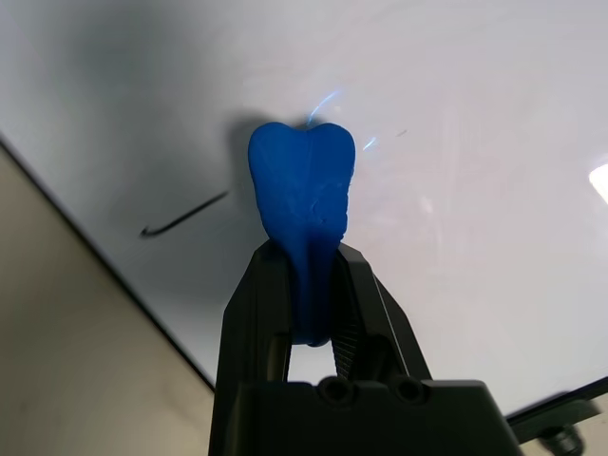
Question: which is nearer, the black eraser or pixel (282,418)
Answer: I can't tell, because I don't see any black eraser.

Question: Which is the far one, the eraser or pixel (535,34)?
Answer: pixel (535,34)

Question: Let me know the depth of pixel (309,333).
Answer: Its depth is about 12.0 centimetres.

